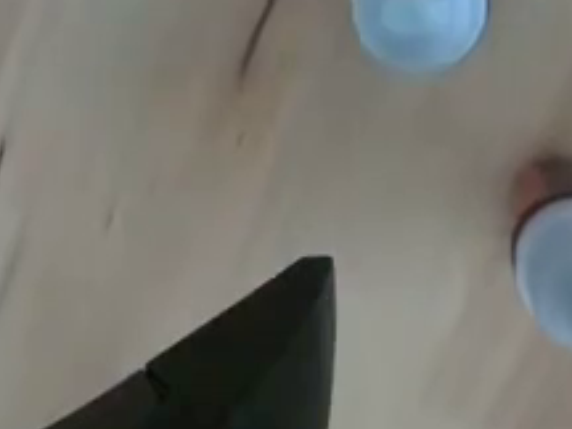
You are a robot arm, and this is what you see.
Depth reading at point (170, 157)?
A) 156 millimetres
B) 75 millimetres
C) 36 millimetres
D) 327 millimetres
A)
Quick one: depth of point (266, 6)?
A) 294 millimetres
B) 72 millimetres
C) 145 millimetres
C)
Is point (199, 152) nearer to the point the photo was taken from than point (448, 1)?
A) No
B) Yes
A)
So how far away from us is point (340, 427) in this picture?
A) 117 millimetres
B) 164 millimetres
B)
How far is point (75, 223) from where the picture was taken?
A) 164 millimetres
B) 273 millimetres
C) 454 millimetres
A)
